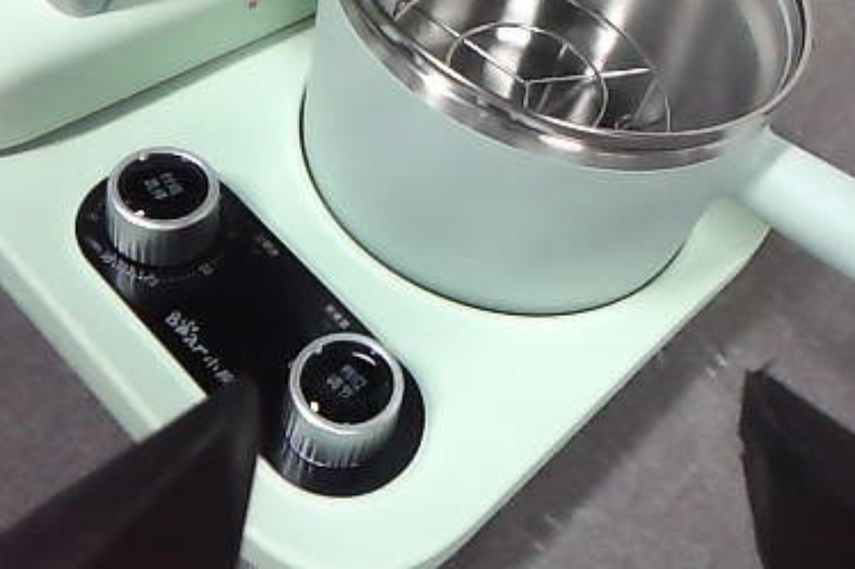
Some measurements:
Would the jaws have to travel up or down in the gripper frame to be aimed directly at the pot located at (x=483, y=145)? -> Down
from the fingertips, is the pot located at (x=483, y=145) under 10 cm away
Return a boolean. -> False
